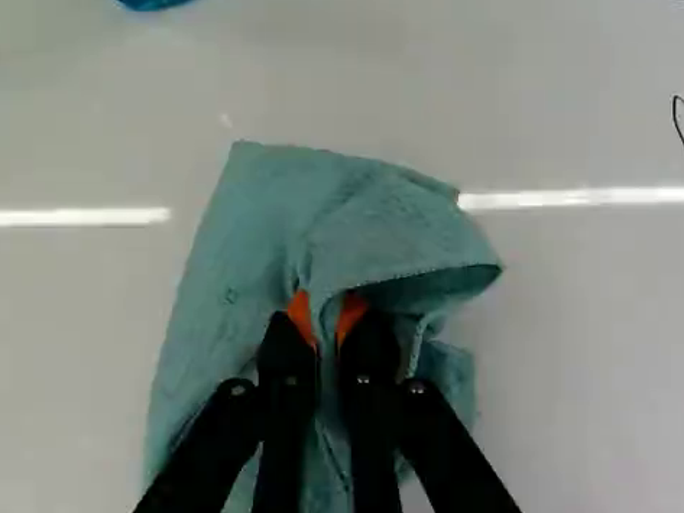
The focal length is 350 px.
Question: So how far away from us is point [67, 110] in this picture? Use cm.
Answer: about 25cm

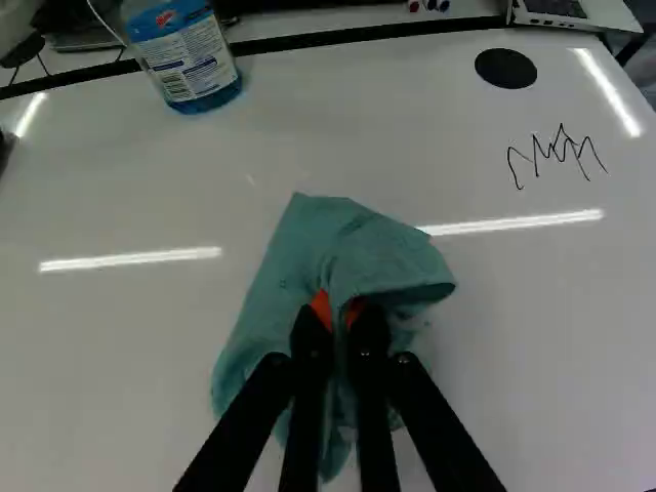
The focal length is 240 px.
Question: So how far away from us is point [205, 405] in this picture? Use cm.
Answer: about 22cm

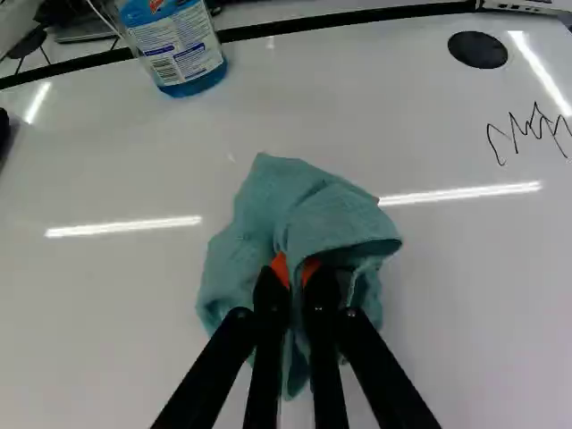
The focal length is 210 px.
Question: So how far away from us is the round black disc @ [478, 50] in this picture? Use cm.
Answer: about 32cm

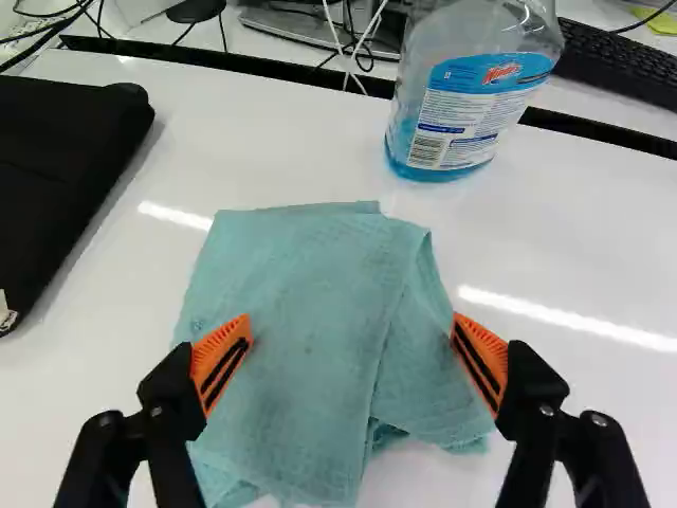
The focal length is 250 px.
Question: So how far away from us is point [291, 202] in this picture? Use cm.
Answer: about 25cm

